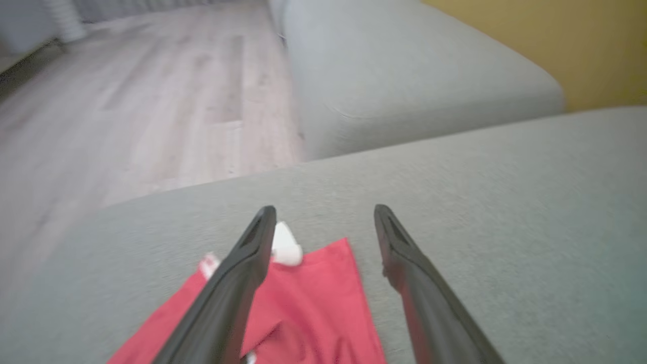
Camera distance of the grey woven sofa cushion at (506,228)? Spell it out.
Twenty-four centimetres
Who's closer to the camera, point (116,281) or the crumpled red garment at (314,308)?
The crumpled red garment at (314,308)
Point (216,142) — depth? Spell it out.
Ninety-eight centimetres
Would point (568,123) be more than 80 centimetres from the camera in this shot? Return a boolean.
False
Point (528,200) or point (150,97): which one is nearer the camera?
Point (528,200)
Looking at this photo, what's the depth of point (63,30)? Spell it out.
One hundred ninety-two centimetres
